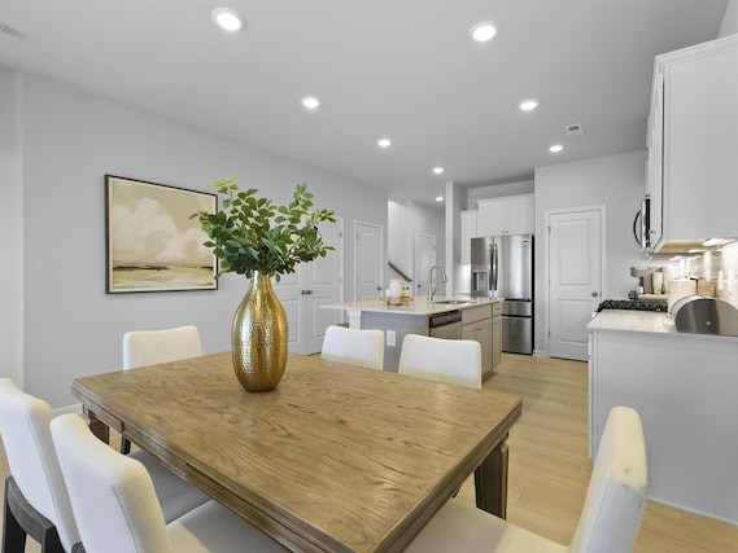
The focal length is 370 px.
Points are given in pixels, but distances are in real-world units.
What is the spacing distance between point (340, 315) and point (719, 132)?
14.5 feet

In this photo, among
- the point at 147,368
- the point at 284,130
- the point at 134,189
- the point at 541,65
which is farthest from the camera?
the point at 284,130

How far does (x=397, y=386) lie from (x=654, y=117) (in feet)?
7.59

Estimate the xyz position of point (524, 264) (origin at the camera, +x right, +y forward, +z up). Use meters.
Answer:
(2.21, 5.24, 0.17)

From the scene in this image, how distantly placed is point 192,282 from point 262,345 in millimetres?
2839

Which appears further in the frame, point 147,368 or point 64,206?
point 64,206

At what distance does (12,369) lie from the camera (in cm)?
269

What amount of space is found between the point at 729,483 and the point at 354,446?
1.98 m

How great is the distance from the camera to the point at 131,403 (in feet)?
3.87

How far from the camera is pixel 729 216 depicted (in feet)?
5.71

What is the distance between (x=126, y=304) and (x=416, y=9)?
321cm

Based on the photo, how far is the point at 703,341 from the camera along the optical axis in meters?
1.77

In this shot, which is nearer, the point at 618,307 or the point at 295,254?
the point at 295,254

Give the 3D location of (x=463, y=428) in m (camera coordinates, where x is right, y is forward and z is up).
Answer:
(0.25, 0.99, -0.41)

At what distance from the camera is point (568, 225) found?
494 cm

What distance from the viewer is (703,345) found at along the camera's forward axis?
69.7 inches

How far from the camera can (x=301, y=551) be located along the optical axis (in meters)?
0.63

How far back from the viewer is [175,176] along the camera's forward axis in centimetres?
359

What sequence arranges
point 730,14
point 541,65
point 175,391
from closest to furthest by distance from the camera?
point 175,391, point 730,14, point 541,65

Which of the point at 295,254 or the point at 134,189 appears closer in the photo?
the point at 295,254

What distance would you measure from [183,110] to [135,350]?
8.15ft

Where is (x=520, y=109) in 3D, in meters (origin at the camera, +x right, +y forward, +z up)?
(1.38, 3.37, 1.52)

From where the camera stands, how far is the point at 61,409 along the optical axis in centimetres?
285
